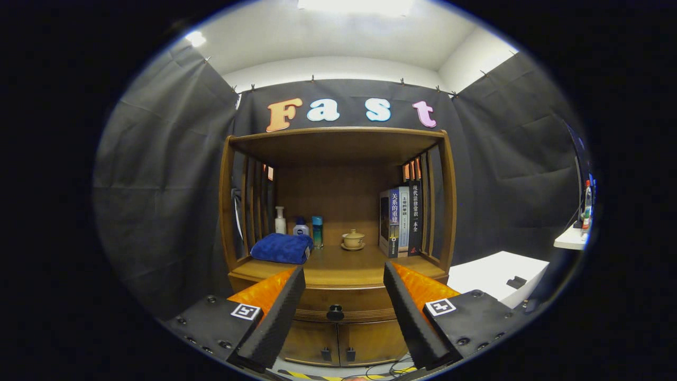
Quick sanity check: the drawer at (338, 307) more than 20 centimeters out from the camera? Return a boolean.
True
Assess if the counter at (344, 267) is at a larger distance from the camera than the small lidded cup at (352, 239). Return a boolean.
False
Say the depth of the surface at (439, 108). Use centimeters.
Depth: 141.1 centimeters.
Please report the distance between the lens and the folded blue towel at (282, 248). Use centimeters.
Looks like 47.8 centimeters.
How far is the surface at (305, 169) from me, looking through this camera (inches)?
Depth: 29.0 inches.
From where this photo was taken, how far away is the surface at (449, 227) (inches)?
The camera is 14.1 inches from the surface at (449, 227).
